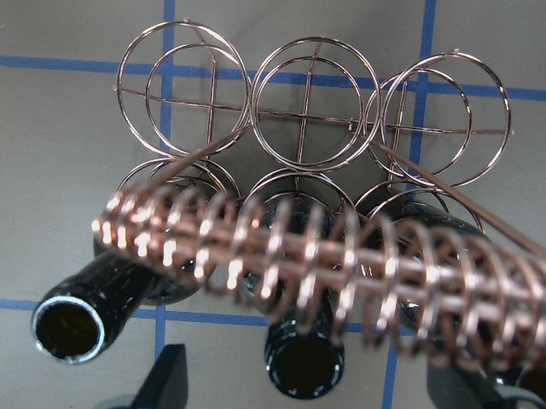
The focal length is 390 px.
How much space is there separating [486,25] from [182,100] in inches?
11.26

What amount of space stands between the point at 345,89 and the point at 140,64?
0.627 ft

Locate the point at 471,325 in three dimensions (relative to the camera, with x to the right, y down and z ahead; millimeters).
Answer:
(56, 36, 113)

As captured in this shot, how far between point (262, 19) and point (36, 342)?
318 millimetres

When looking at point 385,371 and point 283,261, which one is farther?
point 385,371

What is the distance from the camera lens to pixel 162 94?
0.37 metres

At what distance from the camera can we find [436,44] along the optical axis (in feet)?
1.18

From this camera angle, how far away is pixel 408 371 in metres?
0.40

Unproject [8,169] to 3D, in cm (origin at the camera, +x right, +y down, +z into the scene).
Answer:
(-26.0, -3.2, 37.9)

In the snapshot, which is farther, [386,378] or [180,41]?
[386,378]

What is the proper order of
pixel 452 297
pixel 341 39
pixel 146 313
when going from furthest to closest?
1. pixel 146 313
2. pixel 341 39
3. pixel 452 297

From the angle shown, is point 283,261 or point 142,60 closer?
point 283,261

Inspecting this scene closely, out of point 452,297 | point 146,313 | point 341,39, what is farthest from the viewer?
point 146,313

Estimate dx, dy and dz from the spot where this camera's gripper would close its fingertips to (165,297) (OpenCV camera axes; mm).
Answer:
(-73, -7, 58)

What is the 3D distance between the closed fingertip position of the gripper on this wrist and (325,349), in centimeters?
2.4

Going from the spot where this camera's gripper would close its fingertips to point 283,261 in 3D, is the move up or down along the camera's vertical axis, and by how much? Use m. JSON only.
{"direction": "up", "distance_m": 0.042}

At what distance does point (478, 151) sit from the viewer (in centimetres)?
37.1

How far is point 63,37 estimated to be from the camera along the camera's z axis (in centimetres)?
36.2

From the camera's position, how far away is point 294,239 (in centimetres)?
11.6

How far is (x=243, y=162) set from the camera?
1.231 ft

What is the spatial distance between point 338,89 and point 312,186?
0.09 meters

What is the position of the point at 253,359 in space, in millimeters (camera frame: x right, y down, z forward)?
(-25, 161, 403)

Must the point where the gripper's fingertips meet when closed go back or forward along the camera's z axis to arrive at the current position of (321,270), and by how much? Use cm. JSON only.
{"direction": "back", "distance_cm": 4.5}

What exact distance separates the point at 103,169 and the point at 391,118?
0.910ft

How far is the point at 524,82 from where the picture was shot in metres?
0.36

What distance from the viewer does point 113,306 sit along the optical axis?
13.5 centimetres

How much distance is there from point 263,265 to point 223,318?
0.30m
